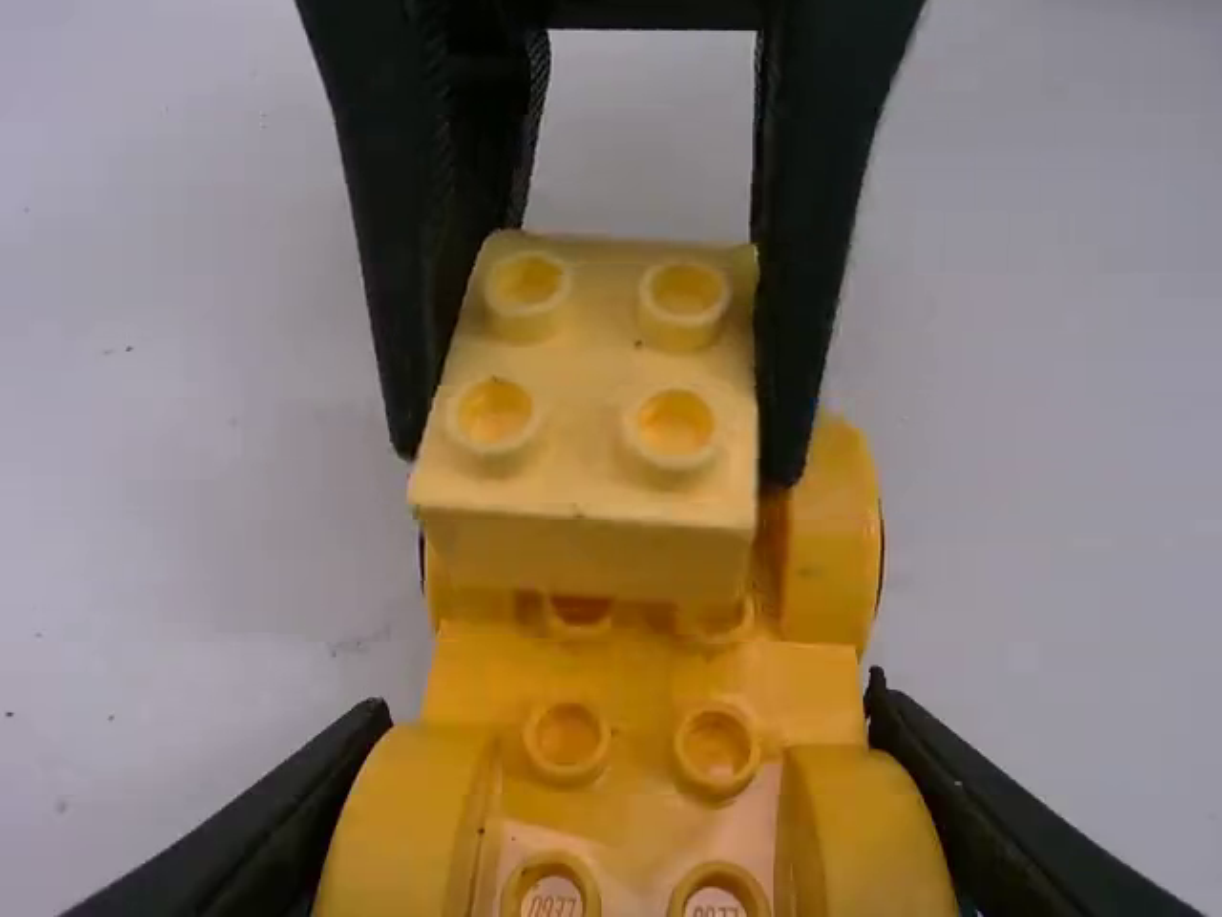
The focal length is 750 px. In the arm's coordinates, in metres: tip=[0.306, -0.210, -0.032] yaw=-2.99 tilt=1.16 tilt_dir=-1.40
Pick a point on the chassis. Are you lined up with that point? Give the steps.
Chassis: at (642, 686)
Going straight down, the gripper lands at: (631, 736)
Offset right in the image ≈ 0.001 m
Offset up in the image ≈ 0.001 m
Image right, in the arm's axes = (cos(yaw), sin(yaw)) = (cos(-2.99), sin(-2.99)) = (-0.989, -0.151)
Image up, in the arm's axes = (-sin(yaw), cos(yaw)) = (0.151, -0.989)
Move = offset right × image right + offset up × image up = 0.001 × (-0.989, -0.151) + 0.001 × (0.151, -0.989) = (-0.001, -0.001) m
Goal = tip + move = (0.306, -0.210) + (-0.001, -0.001) = (0.305, -0.211) m
Distance to move = √((-0.001)² + (-0.001)²) = 0.001 m
Lined up (within 0.02 m)? 0.001 < 0.02, so yes
